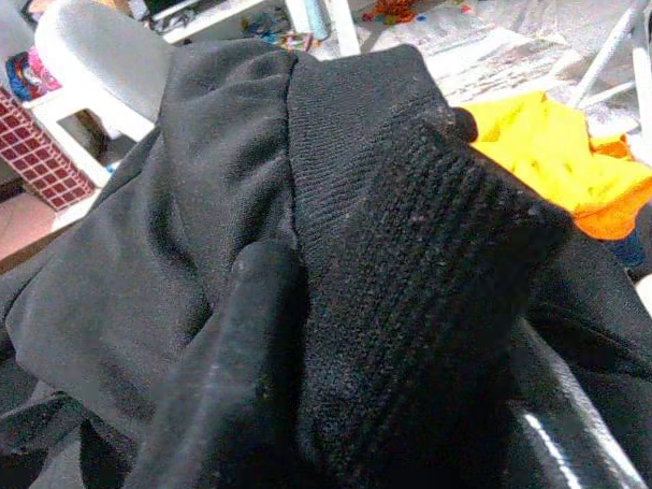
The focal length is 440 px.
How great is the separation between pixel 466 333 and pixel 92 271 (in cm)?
12.6

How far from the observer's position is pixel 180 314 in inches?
4.47

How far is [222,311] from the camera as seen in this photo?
69 mm

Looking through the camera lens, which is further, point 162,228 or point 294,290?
point 162,228

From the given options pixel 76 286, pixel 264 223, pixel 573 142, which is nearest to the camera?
pixel 264 223

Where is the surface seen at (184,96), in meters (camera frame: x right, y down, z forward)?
(-0.047, -0.049, 0.144)

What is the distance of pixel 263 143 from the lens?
114mm

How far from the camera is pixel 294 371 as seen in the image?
65 mm

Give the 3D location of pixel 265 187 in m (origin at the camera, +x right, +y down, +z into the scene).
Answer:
(-0.014, -0.014, 0.105)

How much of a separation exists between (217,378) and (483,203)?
0.040 metres

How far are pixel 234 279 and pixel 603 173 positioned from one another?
0.249 meters

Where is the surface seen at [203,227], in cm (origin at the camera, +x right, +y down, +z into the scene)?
(-3.1, -0.4, 11.1)

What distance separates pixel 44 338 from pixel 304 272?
0.304 ft

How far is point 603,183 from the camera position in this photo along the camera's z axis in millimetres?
242

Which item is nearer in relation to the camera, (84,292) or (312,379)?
(312,379)

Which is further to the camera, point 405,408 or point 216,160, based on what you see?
point 216,160

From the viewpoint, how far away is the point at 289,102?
0.121 metres

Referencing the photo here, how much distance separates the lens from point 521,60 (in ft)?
4.589

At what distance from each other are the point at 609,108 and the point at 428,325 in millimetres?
1342

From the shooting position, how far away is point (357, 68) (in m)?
0.123

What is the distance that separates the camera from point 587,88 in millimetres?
909

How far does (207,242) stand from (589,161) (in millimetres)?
250

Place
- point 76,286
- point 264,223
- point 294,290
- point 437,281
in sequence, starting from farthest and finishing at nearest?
point 76,286
point 264,223
point 294,290
point 437,281
